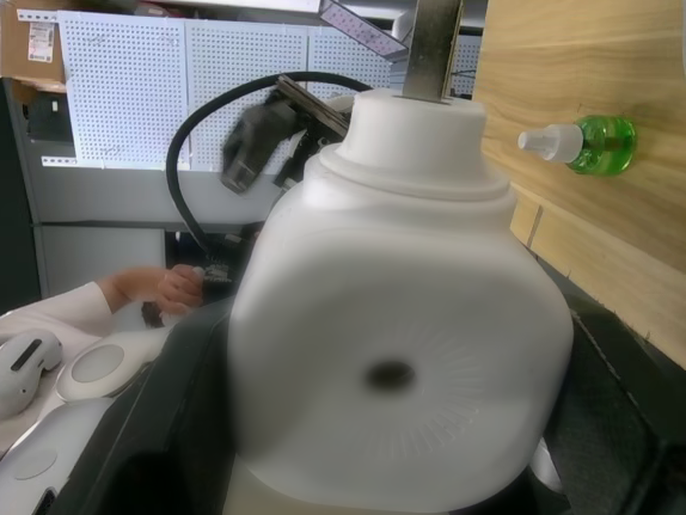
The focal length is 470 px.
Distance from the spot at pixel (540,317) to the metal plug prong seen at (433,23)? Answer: ~5 cm
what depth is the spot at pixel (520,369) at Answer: ~7 cm
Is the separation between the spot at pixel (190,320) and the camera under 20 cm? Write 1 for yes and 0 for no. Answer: 1
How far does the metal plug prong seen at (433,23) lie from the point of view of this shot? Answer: ~7 cm
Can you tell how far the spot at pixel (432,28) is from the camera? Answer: ~7 cm
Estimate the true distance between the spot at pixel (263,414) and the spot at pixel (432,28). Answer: ~7 cm
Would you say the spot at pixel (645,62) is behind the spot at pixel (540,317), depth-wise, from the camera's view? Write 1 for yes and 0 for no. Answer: 1
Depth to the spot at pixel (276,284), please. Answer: ~7 cm
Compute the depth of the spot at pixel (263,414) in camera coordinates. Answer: ~8 cm
